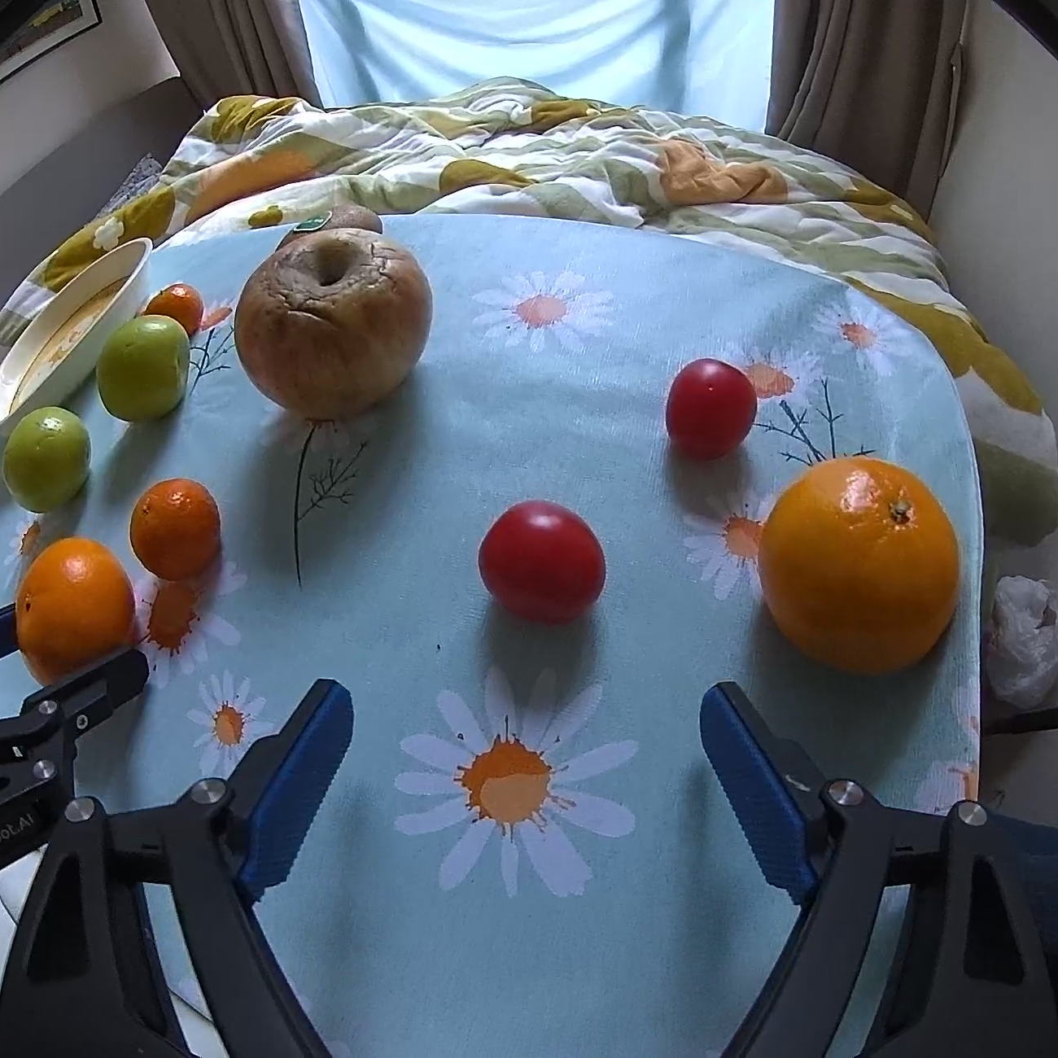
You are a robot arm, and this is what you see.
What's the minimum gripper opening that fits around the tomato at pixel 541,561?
1.3 inches.

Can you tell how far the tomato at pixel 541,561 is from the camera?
4.9 inches.

